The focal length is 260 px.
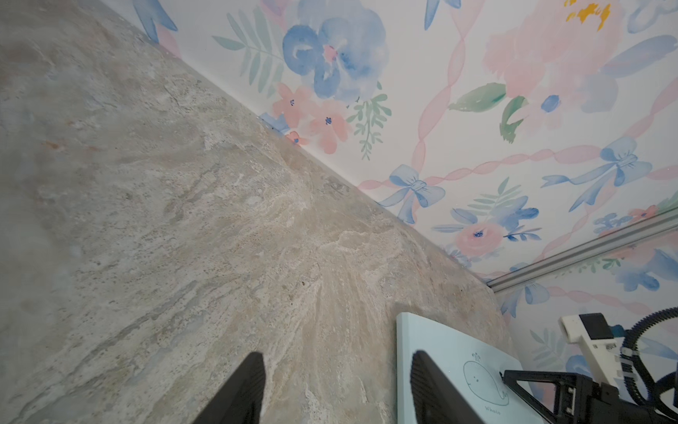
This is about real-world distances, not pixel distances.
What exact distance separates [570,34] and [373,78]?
0.953ft

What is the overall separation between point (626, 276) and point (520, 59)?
61.8cm

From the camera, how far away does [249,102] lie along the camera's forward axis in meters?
0.434

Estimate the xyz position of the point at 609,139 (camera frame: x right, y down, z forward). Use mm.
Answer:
(522, -131, 502)

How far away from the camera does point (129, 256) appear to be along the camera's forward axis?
21.7 cm

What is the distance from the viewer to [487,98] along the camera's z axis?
0.446m

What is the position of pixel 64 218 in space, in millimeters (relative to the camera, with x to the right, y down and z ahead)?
(-211, 4, 200)

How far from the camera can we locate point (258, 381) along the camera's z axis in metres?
0.087

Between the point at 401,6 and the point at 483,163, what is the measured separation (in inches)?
12.91

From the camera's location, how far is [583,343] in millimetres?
335

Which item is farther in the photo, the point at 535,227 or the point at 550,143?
the point at 535,227

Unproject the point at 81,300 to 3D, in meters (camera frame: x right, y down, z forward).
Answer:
(-0.183, 0.059, 0.184)

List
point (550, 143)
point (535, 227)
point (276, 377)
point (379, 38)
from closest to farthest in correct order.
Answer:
point (276, 377) < point (379, 38) < point (550, 143) < point (535, 227)

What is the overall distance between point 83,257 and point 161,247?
5.0 cm

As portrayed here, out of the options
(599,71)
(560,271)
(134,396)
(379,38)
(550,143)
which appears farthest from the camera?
(560,271)

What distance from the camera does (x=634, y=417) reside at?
10.83 inches

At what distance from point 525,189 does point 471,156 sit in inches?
6.91

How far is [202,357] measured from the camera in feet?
0.709

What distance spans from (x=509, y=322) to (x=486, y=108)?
2.052 feet

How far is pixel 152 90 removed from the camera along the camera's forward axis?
31.0cm

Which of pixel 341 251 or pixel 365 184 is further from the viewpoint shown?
pixel 365 184

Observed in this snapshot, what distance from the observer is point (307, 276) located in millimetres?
335

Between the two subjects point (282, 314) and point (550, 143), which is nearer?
point (282, 314)
